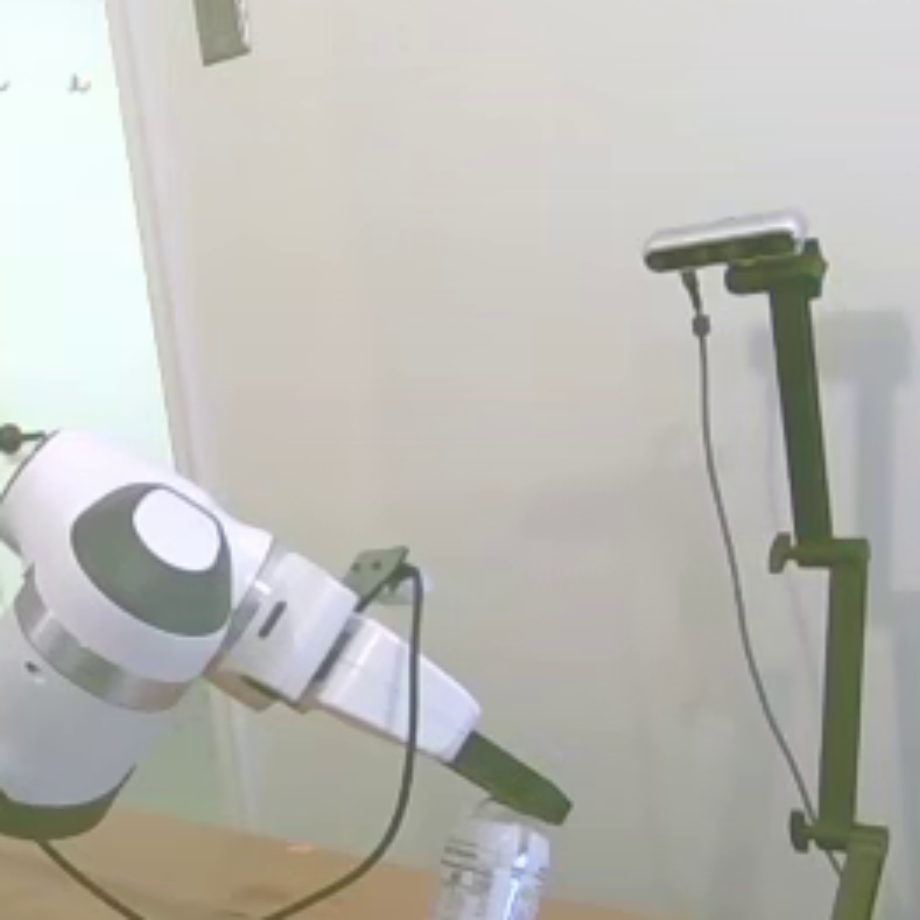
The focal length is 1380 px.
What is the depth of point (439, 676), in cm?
67.9
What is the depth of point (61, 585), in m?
0.627
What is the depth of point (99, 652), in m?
0.626
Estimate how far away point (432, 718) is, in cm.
67.8
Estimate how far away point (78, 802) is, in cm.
67.7
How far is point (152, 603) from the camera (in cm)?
61.9
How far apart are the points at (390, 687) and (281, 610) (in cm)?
7.2
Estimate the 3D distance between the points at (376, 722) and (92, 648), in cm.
14.6
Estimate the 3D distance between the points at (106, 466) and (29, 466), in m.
0.039
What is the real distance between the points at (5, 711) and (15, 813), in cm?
5.3
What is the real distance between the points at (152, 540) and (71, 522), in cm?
4.1
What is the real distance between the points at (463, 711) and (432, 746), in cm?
2.3
